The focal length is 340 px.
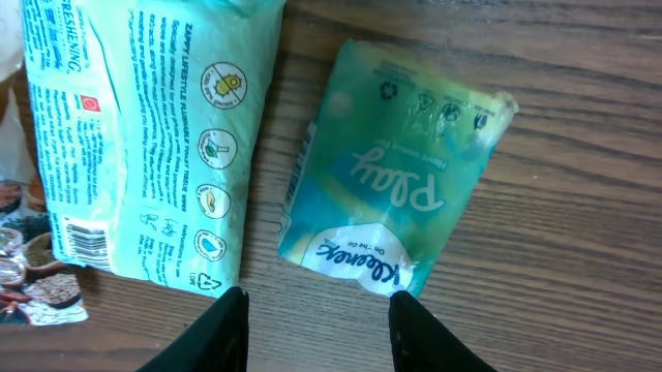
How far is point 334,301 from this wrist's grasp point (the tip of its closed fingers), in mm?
59

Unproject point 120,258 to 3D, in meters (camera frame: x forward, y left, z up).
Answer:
(0.128, 0.080, -0.029)

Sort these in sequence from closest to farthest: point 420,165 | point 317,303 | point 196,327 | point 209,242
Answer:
point 196,327 → point 420,165 → point 209,242 → point 317,303

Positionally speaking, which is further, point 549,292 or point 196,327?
point 549,292

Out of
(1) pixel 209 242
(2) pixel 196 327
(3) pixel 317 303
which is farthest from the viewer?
(3) pixel 317 303

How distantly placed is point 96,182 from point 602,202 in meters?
0.18

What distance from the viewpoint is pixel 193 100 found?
9.5 centimetres

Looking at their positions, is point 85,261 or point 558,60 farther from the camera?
point 85,261

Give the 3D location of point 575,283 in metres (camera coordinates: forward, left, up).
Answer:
(0.134, -0.100, -0.040)

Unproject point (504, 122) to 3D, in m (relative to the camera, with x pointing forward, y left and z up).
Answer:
(0.089, -0.047, 0.017)

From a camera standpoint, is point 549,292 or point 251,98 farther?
point 549,292

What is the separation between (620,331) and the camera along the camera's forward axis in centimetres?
13.9

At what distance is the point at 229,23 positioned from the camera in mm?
89

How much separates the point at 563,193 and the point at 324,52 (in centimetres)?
9.9

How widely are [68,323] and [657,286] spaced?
0.28m

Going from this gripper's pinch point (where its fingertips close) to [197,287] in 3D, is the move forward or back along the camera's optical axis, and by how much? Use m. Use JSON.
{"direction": "forward", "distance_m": 0.034}

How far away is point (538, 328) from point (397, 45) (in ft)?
0.43

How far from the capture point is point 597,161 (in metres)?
0.12

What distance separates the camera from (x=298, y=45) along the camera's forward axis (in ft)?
0.37

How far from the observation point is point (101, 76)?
9.8 centimetres

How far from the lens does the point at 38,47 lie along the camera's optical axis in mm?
96

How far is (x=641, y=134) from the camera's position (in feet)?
0.36

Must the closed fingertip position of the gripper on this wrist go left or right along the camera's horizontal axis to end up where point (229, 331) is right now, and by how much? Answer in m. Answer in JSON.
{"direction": "left", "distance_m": 0.020}

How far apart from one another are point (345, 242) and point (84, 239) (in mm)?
98

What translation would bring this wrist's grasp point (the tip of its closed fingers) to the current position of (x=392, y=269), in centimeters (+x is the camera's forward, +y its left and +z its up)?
(1.3, -2.1, 0.8)

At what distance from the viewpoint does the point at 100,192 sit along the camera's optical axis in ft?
0.38

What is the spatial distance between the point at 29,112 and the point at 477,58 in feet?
0.53
